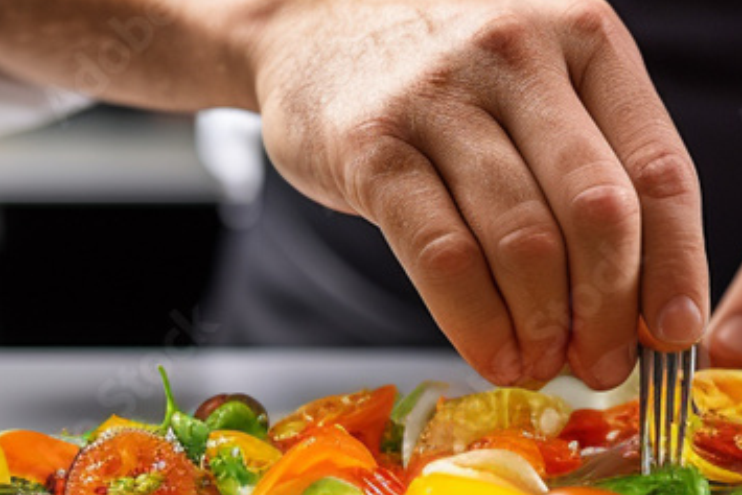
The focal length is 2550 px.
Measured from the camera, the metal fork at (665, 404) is 78 cm away.
